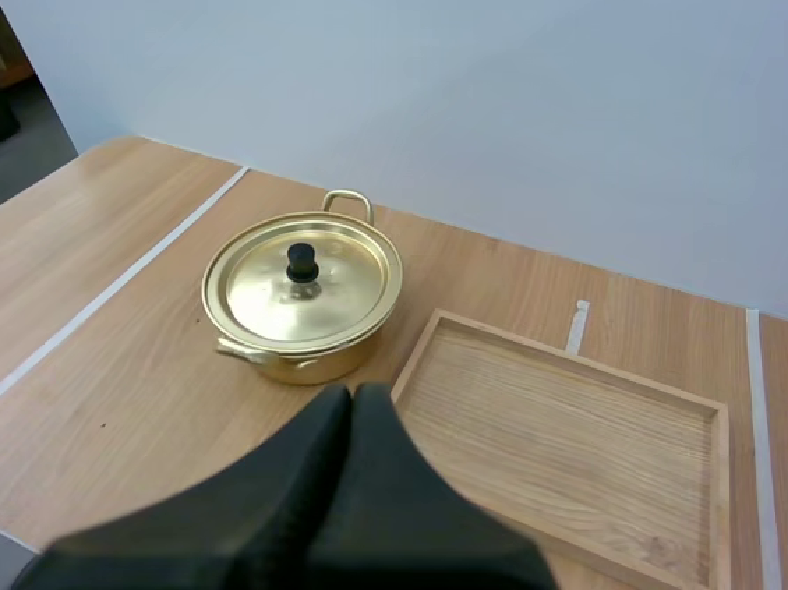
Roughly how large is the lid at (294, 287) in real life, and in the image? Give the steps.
Real size ≈ 16.5 cm
Edges: (215, 323), (392, 244)
Size in pixels = √((392 − 215)² + (323 − 244)²) = 194 px
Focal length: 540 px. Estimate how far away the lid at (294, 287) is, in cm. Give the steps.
Depth = focal length × real size ÷ size in pixels = 540 × 16.5 ÷ 194 = 45.9 cm
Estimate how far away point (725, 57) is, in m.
0.409
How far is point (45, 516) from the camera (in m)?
0.381
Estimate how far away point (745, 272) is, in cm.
52.3
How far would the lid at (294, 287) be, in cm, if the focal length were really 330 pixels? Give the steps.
Depth = focal length × real size ÷ size in pixels = 330 × 16.5 ÷ 194 = 28.1 cm
